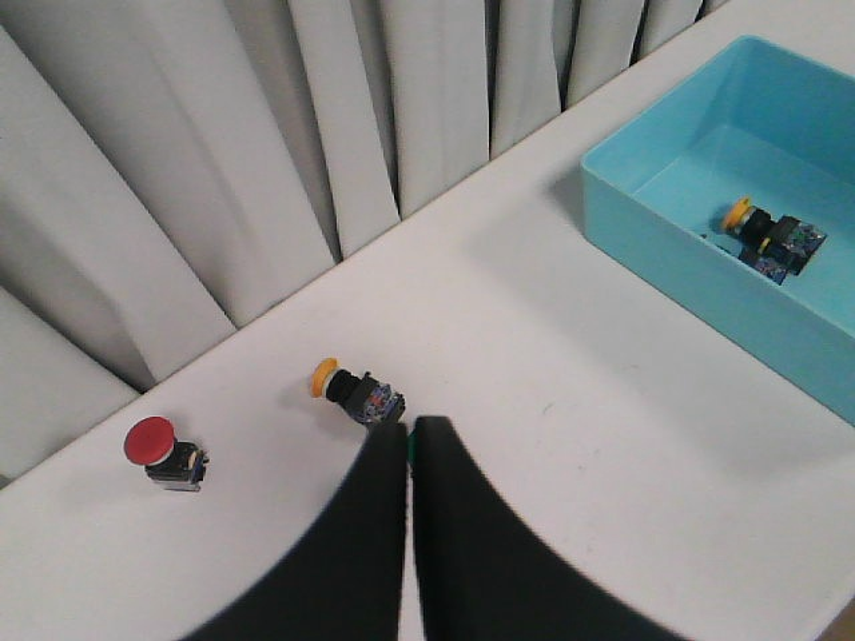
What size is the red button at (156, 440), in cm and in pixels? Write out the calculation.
True size ≈ 3.7 cm
Edges: (124, 440), (174, 440)
Apparent size = 174 - 124 = 50 px
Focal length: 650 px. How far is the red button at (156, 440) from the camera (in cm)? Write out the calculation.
Depth = focal length * true size / apparent size = 650 * 3.7 / 50 = 48.1 cm
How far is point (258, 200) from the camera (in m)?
0.53
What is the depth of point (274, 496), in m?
0.54
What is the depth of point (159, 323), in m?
0.55
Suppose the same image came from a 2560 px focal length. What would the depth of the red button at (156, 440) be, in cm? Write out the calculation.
Depth = focal length * true size / apparent size = 2560 * 3.7 / 50 = 189.4 cm
